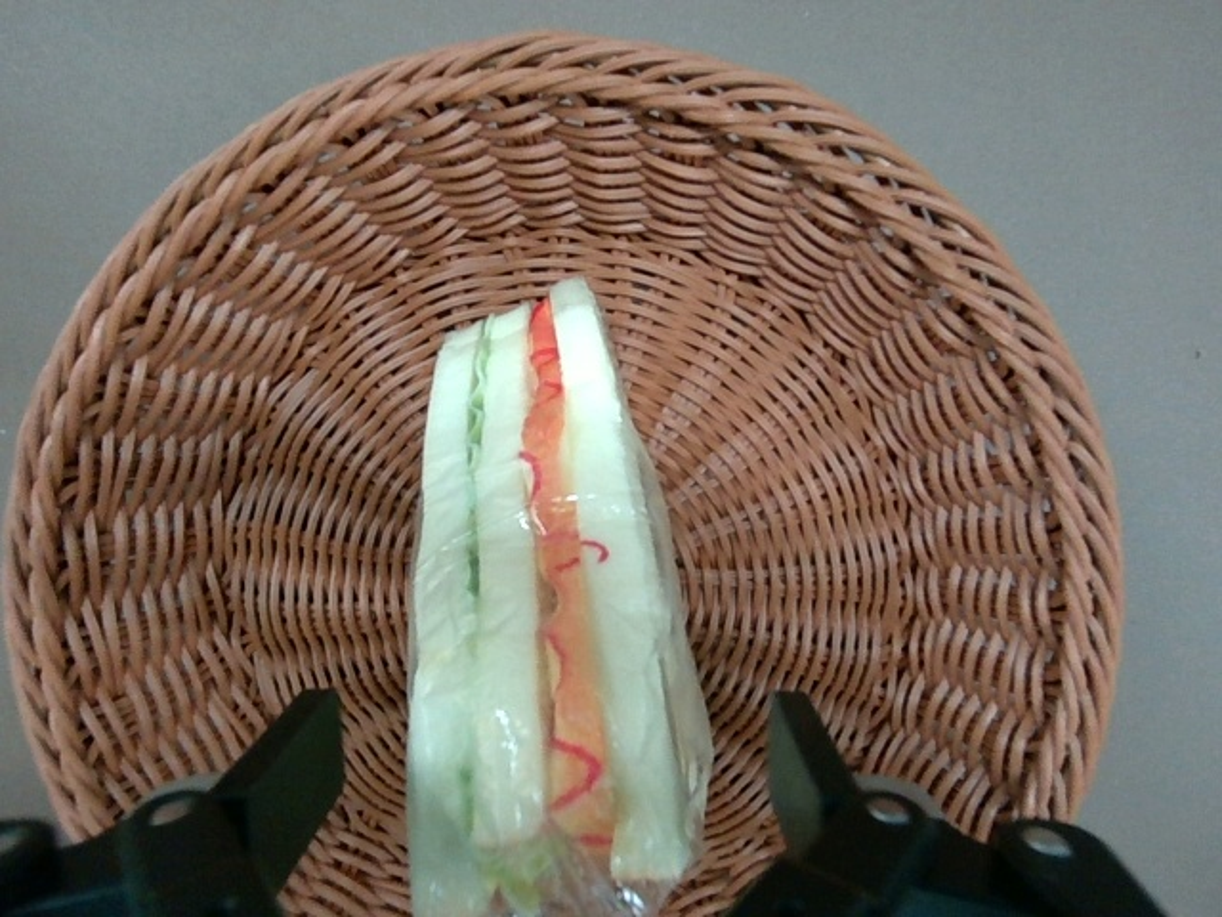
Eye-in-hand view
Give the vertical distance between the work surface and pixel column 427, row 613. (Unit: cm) 9.7 centimetres
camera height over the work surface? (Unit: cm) 24.3 centimetres
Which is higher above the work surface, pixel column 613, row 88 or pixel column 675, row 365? Pixel column 613, row 88
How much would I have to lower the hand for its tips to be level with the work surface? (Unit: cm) 8.6 centimetres
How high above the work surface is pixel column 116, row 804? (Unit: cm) 4.8 centimetres
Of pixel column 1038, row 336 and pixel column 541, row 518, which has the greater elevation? Pixel column 541, row 518
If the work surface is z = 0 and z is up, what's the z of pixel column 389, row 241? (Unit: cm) 2.4 centimetres
